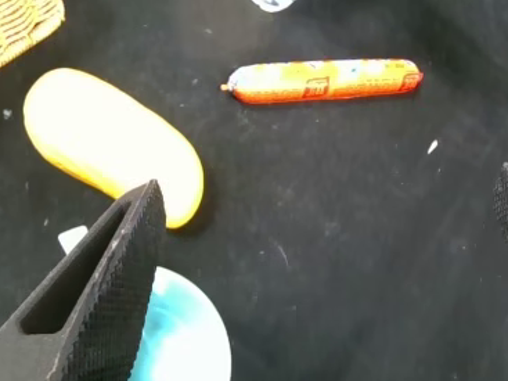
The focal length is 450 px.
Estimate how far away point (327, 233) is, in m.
0.317
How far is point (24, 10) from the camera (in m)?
0.280
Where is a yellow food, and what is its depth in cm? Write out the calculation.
Location: (100, 136)
Edge pixels: (26, 96), (203, 189)
Size in the image = sqrt((203 - 26)^2 + (189 - 96)^2) = 200 px
Actual size ≈ 11.2 cm
Depth = focal length * actual size / size in the image = 450 * 11.2 / 200 = 25.2 cm
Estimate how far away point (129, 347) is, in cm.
9.2
